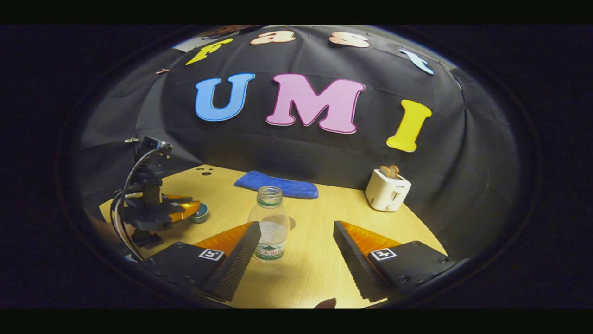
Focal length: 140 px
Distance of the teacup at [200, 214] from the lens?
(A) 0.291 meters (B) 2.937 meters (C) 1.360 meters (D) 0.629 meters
A
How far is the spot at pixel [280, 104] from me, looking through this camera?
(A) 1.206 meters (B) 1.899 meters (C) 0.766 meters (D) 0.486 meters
D
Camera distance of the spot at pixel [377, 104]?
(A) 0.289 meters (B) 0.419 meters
B
